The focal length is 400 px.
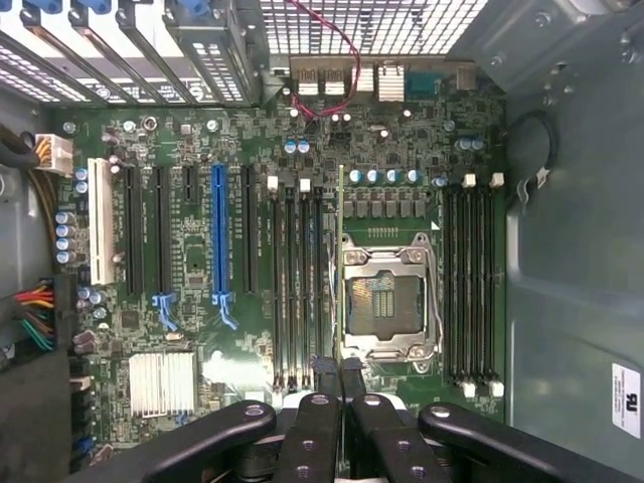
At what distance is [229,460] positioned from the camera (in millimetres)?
93

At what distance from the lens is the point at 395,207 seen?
286 mm

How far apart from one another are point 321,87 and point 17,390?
259 millimetres

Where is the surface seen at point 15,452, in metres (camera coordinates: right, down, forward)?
(-0.165, 0.111, 0.212)

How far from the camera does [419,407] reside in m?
0.292

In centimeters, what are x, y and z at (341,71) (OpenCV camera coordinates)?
(1.4, -11.8, 26.6)

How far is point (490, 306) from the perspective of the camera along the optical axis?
0.289m

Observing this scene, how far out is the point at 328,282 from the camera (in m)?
0.286

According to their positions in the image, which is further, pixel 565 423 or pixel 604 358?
pixel 565 423

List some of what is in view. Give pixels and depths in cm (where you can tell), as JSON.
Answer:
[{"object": "open processor socket", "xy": [387, 302], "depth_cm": 28.7}, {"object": "ram", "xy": [340, 253]}]

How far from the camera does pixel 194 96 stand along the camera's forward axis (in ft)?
0.857

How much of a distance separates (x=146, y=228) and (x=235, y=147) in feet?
0.283

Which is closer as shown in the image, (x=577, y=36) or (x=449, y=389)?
(x=577, y=36)

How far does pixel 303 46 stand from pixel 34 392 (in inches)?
10.10

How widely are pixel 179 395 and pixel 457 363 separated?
201mm

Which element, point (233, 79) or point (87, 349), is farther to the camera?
point (87, 349)

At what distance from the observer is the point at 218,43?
0.186m

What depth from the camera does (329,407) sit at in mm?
106
